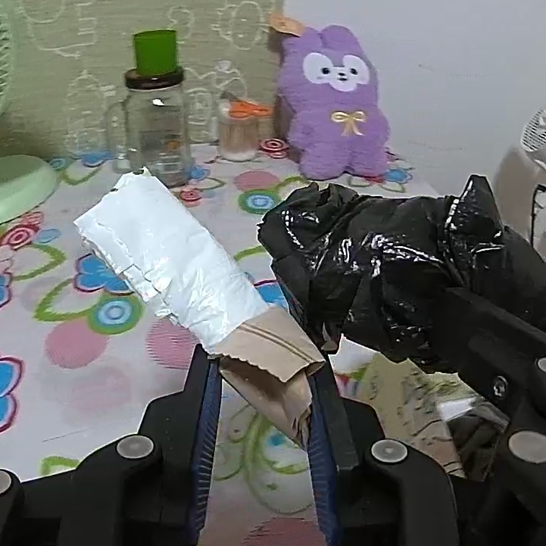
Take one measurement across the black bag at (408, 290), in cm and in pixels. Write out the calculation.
Real size ~ 4.4 cm
Endpoints: (404, 199), (412, 360)
Apparent size = sqrt((412 - 404)**2 + (360 - 199)**2) = 161 px
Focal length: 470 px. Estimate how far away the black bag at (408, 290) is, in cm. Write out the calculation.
Distance from the camera = focal length * real size / apparent size = 470 * 4.4 / 161 = 12.8 cm
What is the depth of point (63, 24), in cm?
54.9
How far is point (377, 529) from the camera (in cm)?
6.3
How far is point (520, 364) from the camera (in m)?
0.08
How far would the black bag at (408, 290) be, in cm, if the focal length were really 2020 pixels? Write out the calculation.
Distance from the camera = focal length * real size / apparent size = 2020 * 4.4 / 161 = 55.2 cm
